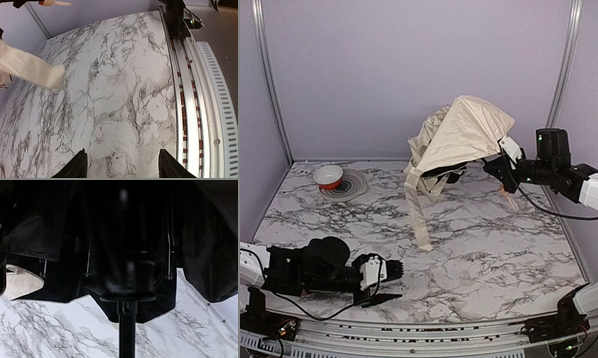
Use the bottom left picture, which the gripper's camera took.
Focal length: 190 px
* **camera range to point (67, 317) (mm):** 380
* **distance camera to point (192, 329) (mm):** 432
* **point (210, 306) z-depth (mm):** 499
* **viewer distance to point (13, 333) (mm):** 322
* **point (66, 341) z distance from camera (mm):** 343
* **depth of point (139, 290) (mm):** 78
